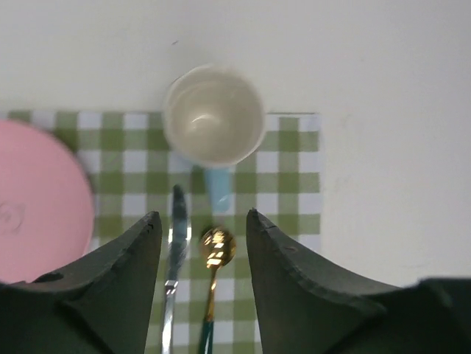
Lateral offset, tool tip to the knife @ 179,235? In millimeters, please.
25 millimeters to the left, more or less.

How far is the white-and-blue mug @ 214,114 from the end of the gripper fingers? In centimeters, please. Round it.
22 centimeters, roughly.

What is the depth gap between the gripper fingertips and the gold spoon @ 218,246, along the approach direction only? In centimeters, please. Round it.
8 centimeters more.

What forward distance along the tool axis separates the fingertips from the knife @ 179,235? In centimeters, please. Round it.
It's 9 centimeters.

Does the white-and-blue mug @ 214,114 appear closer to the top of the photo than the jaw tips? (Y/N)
Y.

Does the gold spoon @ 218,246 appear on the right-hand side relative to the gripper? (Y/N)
Y

